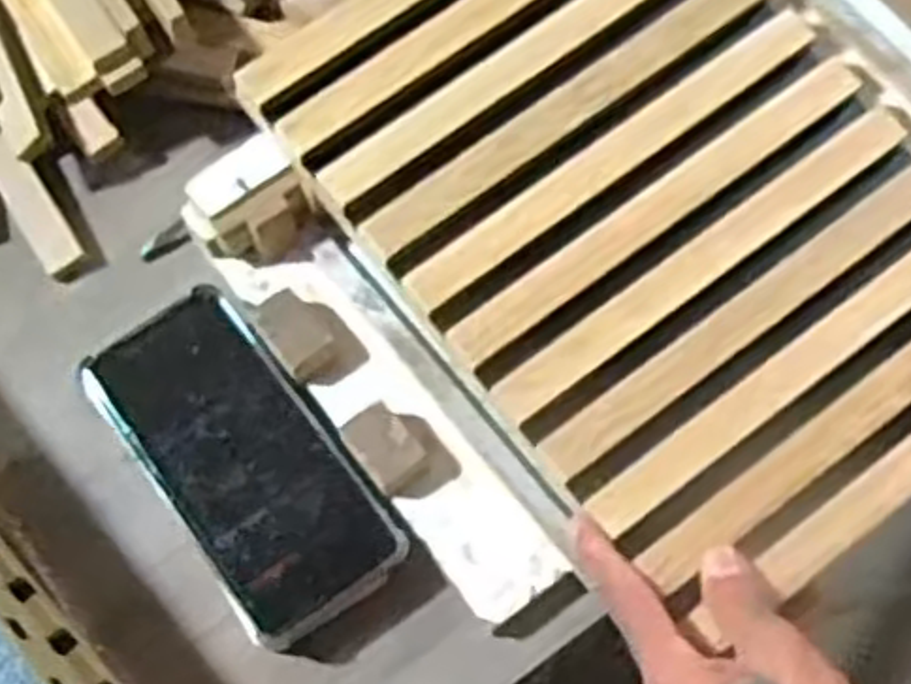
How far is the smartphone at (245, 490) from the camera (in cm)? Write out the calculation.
Edge pixels: (146, 319), (347, 611)
Physical span across the view ≈ 16.1 cm
Span in the image = sqrt((347 - 146)^2 + (611 - 319)^2) = 354 px
Focal length ≈ 1190 px
Distance from the camera = focal length * physical span / span in the image = 1190 * 16.1 / 354 = 54.1 cm
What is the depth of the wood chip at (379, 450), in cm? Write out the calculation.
Edge pixels: (360, 412), (414, 481)
Physical span across the view ≈ 4.0 cm
Span in the image = sqrt((414 - 360)^2 + (481 - 412)^2) = 88 px
Distance from the camera = focal length * physical span / span in the image = 1190 * 4.0 / 88 = 54.1 cm
